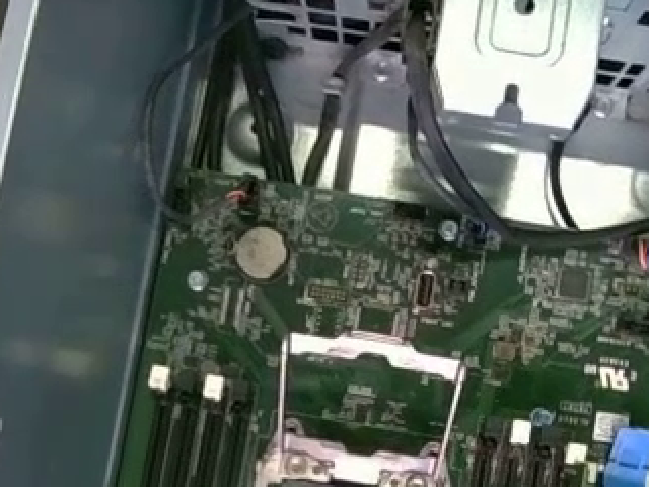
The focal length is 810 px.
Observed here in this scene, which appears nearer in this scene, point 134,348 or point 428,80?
point 428,80

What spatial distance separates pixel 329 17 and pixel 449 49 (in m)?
0.089

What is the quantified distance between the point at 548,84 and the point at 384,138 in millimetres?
109

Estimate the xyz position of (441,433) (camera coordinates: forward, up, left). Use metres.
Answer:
(0.303, -0.073, -0.045)

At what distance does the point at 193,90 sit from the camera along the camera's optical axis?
0.346 meters

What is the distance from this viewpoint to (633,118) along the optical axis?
0.339 metres

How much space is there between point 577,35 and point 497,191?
9.9 cm

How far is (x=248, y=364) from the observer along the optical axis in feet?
1.028

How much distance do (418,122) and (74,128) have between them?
10.7 centimetres

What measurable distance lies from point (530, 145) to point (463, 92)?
0.342 feet

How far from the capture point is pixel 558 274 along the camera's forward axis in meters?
0.313

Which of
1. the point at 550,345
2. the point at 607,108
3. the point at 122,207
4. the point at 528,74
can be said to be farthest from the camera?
the point at 607,108

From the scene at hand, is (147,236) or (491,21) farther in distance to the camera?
(147,236)

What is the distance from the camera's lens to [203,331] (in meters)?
0.317

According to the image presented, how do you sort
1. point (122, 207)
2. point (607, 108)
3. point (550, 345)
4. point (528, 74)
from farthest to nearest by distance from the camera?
1. point (607, 108)
2. point (550, 345)
3. point (122, 207)
4. point (528, 74)

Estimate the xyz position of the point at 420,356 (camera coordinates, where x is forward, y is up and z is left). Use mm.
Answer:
(261, -37, -32)

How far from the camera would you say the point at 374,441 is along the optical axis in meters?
0.304

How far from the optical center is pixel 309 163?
34.2 centimetres

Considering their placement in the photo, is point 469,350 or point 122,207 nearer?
point 122,207

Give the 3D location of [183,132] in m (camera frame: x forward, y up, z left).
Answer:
(0.342, 0.045, 0.058)

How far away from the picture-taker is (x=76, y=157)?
0.230m

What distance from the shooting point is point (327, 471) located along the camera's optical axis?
29.9 cm

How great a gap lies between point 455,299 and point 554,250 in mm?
44
